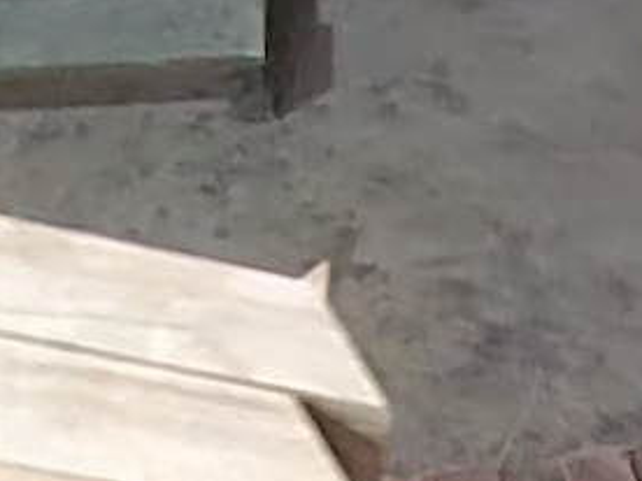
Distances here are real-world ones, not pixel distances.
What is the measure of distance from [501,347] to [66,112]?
52.3 cm

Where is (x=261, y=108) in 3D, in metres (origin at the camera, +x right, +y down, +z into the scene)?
(-0.062, -0.139, 1.493)

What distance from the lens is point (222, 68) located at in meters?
1.44

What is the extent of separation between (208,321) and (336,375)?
64 millimetres

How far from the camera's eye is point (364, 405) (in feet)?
2.01

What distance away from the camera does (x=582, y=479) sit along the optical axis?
119.3 cm

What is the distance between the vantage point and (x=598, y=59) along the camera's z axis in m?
1.54

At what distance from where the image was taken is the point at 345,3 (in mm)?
1559

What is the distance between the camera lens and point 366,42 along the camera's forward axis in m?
1.53

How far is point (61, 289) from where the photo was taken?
64.8 cm

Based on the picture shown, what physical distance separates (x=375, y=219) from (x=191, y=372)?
2.777 ft

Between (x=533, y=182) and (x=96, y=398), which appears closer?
(x=96, y=398)

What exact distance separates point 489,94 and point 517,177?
0.11 m

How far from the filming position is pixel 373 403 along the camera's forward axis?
0.61 m

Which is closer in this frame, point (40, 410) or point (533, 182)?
point (40, 410)

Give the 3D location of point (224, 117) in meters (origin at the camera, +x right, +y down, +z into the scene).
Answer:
(-0.102, -0.130, 1.507)

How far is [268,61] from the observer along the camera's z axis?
58.39 inches

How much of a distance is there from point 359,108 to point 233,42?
0.539ft

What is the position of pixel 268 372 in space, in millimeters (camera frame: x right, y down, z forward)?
(-23, 58, 619)

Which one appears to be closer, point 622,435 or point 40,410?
point 40,410

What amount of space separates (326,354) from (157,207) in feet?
2.70
